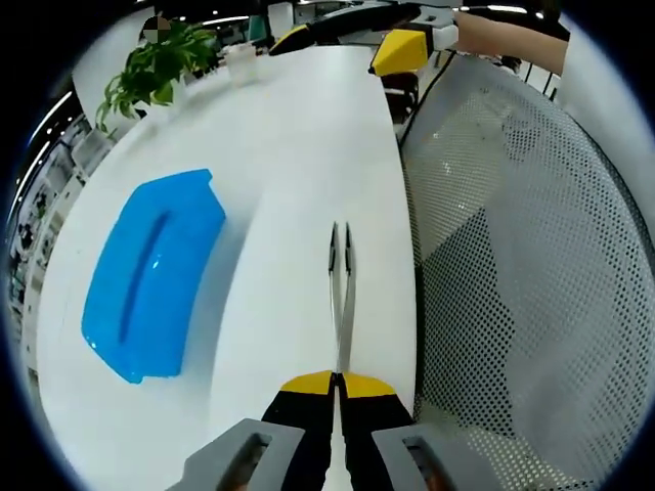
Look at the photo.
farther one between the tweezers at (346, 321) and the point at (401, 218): point at (401, 218)
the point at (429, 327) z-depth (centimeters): 17
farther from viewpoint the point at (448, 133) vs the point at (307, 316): point at (448, 133)
